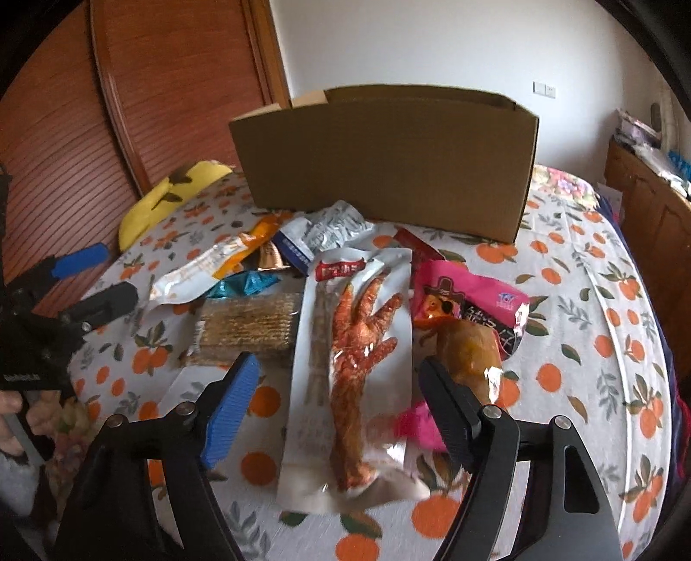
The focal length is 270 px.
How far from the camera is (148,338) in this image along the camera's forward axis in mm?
192

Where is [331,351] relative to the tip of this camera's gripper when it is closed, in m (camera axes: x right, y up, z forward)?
(-0.005, 0.001, 0.009)

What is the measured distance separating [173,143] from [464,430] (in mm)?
978

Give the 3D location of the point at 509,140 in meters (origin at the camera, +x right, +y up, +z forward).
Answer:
(0.128, 0.108, 0.148)

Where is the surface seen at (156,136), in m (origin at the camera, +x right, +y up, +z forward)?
(-0.577, 0.468, 0.593)

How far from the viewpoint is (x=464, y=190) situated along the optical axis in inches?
7.82

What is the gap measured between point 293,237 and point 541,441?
222mm

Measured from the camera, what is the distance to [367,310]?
15.3cm

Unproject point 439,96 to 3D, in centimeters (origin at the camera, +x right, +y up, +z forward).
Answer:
(15.3, 28.7, 31.0)

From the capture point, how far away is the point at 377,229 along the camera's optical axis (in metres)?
0.25

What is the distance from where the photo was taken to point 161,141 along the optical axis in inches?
24.36

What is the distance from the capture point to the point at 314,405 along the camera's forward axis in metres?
0.13

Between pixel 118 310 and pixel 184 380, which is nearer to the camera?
pixel 118 310

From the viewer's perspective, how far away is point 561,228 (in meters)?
0.22

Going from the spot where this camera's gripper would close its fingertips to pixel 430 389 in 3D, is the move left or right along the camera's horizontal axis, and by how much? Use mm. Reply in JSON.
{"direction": "right", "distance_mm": 34}

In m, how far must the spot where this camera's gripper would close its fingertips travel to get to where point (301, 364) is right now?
0.03

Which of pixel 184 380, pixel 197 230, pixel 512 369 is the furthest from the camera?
pixel 197 230

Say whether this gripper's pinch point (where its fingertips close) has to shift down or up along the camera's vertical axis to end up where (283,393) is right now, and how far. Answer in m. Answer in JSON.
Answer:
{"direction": "down", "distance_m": 0.029}

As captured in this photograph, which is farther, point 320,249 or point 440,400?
point 320,249

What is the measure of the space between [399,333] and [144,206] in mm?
717

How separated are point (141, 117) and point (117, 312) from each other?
820 millimetres

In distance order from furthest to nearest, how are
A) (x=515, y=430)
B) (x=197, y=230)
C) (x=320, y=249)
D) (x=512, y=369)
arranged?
(x=197, y=230)
(x=320, y=249)
(x=512, y=369)
(x=515, y=430)

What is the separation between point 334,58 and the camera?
145.6 centimetres

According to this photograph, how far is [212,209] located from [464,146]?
34.6cm

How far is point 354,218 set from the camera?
242mm

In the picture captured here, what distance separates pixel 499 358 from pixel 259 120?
28.3 cm
